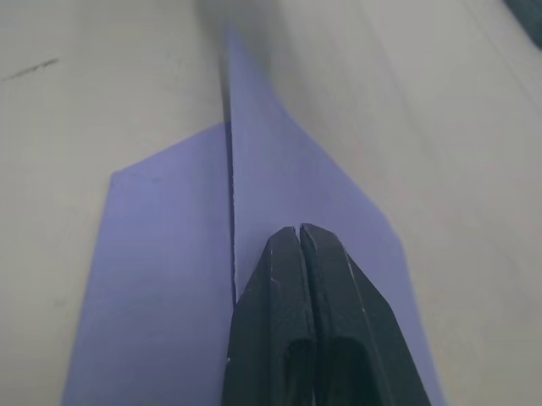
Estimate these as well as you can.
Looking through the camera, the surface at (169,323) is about 79 millimetres away.
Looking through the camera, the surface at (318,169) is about 131 millimetres away.
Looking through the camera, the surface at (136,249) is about 85 millimetres away.
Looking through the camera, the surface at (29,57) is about 97 millimetres away.
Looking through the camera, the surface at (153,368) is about 73 millimetres away.
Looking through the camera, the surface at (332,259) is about 72 millimetres away.
